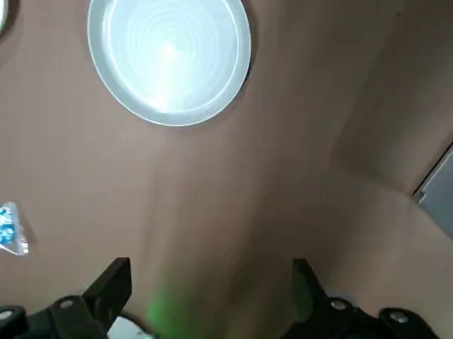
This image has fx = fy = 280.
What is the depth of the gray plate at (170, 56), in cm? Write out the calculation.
Real size ≈ 18.3 cm
Edge pixels: (93, 63), (250, 63)
Size in pixels = 250 − 93 = 157 px
Distance = focal length × real size / size in pixels = 280 × 18.3 / 157 = 32.6 cm
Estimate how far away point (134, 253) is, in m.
0.494
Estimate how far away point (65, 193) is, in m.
0.434
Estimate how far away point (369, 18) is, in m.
0.305
